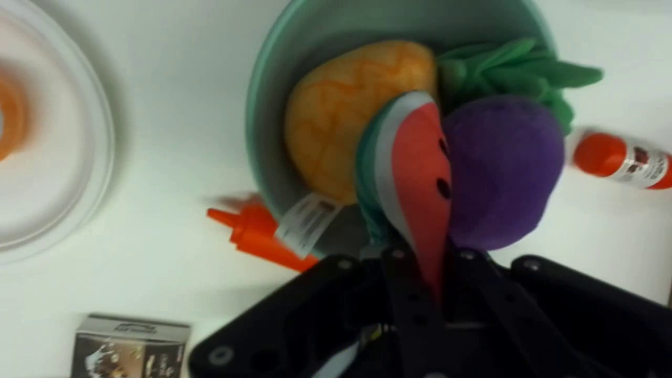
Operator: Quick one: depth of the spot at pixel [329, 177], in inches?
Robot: 7.9 inches
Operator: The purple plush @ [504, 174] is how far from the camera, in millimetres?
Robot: 162 millimetres
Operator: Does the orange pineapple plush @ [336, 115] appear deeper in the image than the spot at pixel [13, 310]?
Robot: Nope
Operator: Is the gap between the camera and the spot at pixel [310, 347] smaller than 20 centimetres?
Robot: Yep
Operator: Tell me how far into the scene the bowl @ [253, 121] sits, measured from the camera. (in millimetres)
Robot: 182 millimetres
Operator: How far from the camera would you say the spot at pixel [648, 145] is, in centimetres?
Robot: 32.4 centimetres
